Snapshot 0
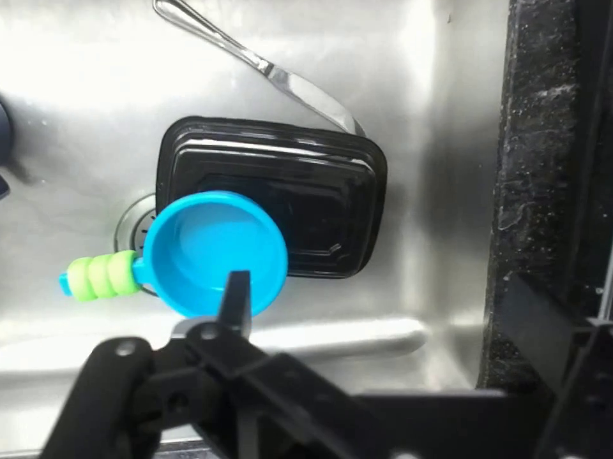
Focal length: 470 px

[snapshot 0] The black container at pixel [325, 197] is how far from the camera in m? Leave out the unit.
0.429
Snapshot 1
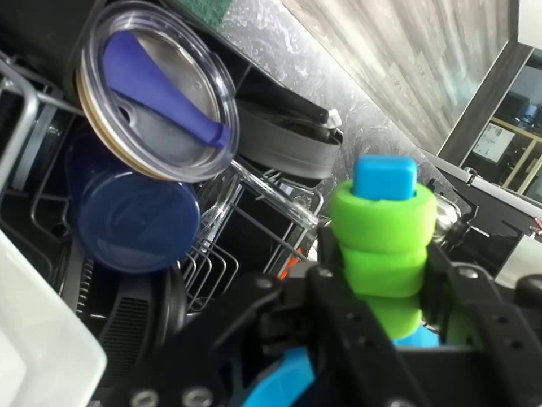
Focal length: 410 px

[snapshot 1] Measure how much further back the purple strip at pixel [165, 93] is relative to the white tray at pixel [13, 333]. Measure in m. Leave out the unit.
0.031
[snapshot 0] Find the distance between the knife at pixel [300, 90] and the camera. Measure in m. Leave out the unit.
0.436
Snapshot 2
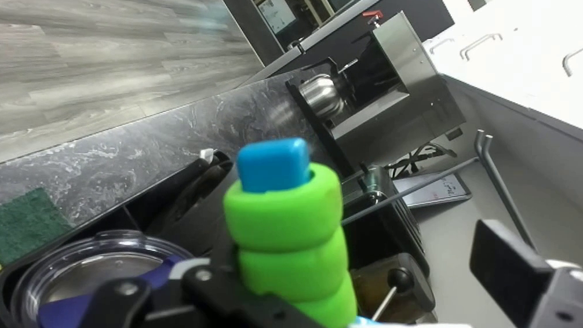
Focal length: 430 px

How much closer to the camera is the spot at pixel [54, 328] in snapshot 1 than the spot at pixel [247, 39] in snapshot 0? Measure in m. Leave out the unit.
0.263
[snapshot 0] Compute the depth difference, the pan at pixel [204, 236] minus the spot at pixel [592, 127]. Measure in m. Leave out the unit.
0.113
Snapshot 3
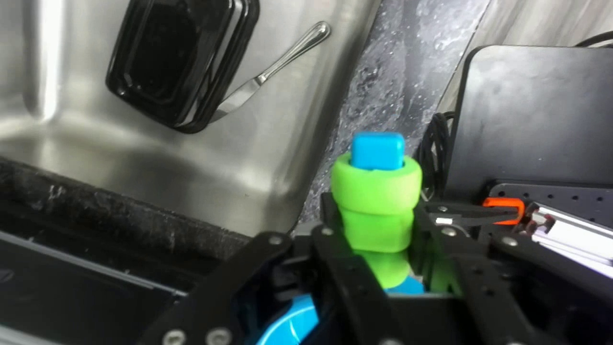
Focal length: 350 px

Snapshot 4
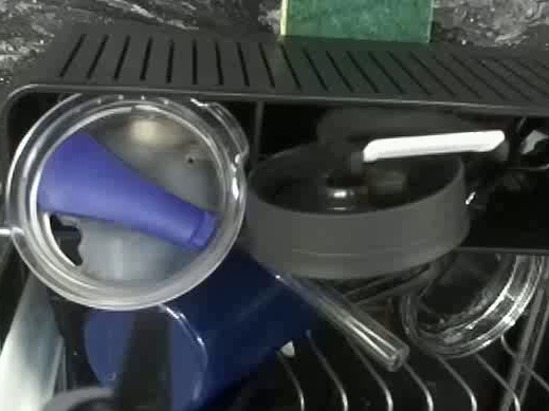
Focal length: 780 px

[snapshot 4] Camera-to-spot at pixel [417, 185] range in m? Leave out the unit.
0.262
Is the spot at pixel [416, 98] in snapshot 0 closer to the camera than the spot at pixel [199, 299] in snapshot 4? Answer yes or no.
No.
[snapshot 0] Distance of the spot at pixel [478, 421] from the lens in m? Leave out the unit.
0.090
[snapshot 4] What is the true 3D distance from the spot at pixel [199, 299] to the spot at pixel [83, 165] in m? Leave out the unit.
0.068
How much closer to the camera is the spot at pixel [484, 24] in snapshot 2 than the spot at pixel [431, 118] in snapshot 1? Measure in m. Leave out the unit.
2.437
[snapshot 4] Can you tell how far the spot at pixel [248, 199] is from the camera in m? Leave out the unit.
0.271
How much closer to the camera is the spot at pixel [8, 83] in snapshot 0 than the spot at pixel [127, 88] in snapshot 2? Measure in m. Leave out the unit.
2.022
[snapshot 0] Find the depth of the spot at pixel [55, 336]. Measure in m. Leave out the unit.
0.489
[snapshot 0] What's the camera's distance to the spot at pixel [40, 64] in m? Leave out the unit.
0.409
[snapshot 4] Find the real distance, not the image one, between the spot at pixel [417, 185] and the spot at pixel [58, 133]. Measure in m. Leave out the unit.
0.136
